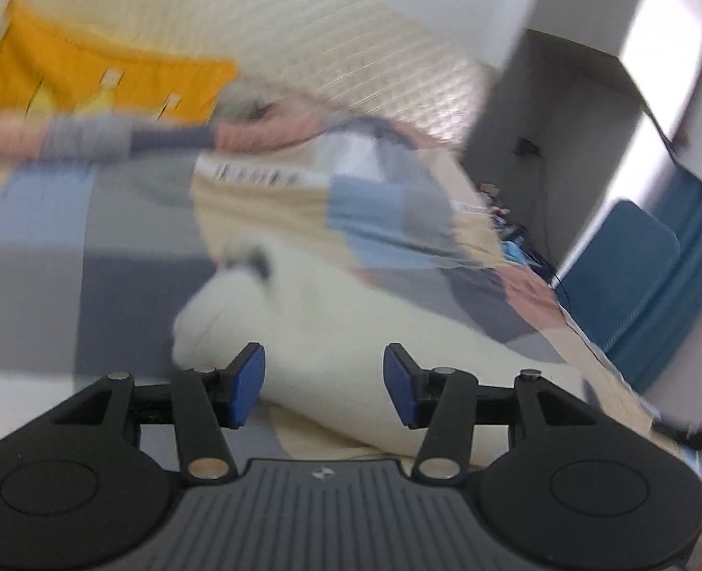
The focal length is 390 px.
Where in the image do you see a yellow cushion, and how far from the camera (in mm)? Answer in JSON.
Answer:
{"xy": [90, 73], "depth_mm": 633}

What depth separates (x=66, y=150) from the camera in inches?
19.22

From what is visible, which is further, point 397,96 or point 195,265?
point 397,96

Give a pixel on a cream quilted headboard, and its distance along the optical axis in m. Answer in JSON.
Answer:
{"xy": [326, 36], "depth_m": 0.973}

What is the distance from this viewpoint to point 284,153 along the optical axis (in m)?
0.76

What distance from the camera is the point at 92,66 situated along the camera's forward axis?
63.9 cm

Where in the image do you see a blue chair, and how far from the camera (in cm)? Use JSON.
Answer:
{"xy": [630, 266], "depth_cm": 121.4}

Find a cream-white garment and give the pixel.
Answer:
(326, 309)

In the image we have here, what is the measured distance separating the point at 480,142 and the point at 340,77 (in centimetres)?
66.8

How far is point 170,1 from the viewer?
0.74 meters

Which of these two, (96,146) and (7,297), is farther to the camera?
(96,146)

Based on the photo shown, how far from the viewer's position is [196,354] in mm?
306

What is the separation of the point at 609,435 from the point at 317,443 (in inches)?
11.23

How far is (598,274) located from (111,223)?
156.5 cm

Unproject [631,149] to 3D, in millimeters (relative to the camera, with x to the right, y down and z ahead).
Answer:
(1160, -526, 1221)

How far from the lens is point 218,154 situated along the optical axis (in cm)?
65.5

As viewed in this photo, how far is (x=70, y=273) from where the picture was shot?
0.35 m

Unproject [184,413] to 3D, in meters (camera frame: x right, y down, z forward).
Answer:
(-0.036, 0.029, 0.078)

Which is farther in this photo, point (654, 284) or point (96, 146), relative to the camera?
point (654, 284)

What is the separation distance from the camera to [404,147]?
3.180 feet

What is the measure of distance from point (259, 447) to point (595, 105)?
1.71 metres

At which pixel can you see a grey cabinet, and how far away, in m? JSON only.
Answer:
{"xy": [561, 105], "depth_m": 1.397}
